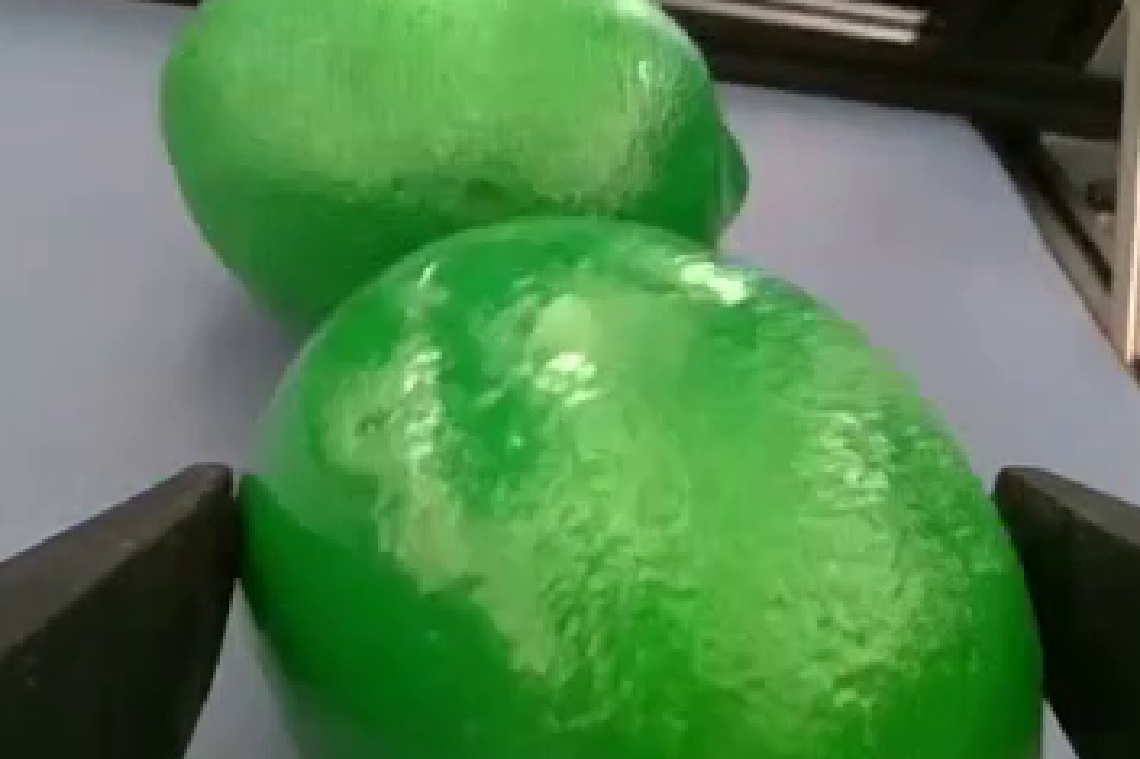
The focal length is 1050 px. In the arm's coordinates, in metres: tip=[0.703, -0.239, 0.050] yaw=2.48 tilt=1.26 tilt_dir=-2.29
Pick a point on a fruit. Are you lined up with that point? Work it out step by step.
Fruit: at (631, 576)
Where the gripper would land if lowered straight down: (612, 525)
Error right in the picture ~ -0.006 m
Error up in the picture ~ -0.024 m
Picture right, in the arm's axes = (cos(yaw), sin(yaw)) = (cos(2.48), sin(2.48)) = (-0.789, 0.614)
Picture up, in the arm's axes = (-sin(yaw), cos(yaw)) = (-0.614, -0.789)
Move = error right * picture right + error up * picture up = -0.006 * (-0.789, 0.614) + (-0.024) * (-0.614, -0.789) = (0.019, 0.015) m
New position = tip + move = (0.703, -0.239) + (0.019, 0.015) = (0.722, -0.224) m
Distance to move = sqrt(0.019**2 + 0.015**2) = 0.024 m
Lined up (within 0.02 m)? 0.024 >= 0.02, so no
